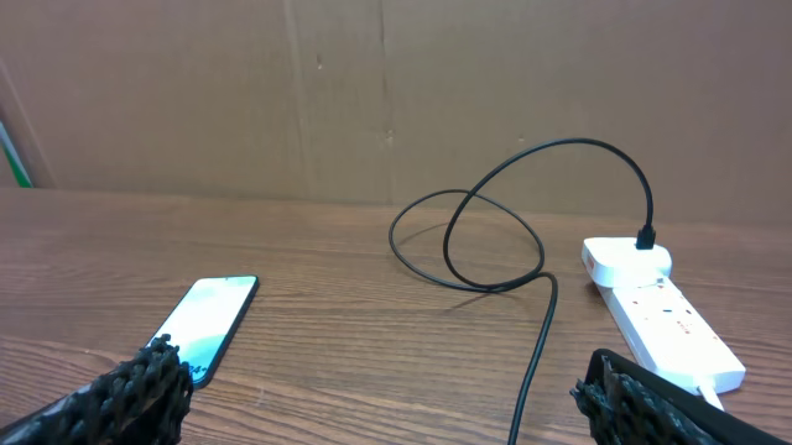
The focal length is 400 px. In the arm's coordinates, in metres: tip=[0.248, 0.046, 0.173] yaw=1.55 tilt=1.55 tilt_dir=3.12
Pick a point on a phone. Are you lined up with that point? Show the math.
Phone: pixel (204, 319)
Where the gripper would land if it went straight down: below the image
Offset right in the image: about -0.197 m
Offset up in the image: about 0.243 m
Image right, in the arm's axes = (cos(yaw), sin(yaw)) = (cos(1.55), sin(1.55)) = (0.021, 1.000)
Image up, in the arm's axes = (-sin(yaw), cos(yaw)) = (-1.000, 0.021)
Move = offset right * image right + offset up * image up = -0.197 * (0.021, 1.000) + 0.243 * (-1.000, 0.021) = (-0.247, -0.192) m
New position = tip + move = (0.248, 0.046) + (-0.247, -0.192) = (0.001, -0.146) m
Length of the move = sqrt((-0.247)^2 + (-0.192)^2) = 0.313 m
Lined up (within 0.02 m)? 0.313 >= 0.02, so no
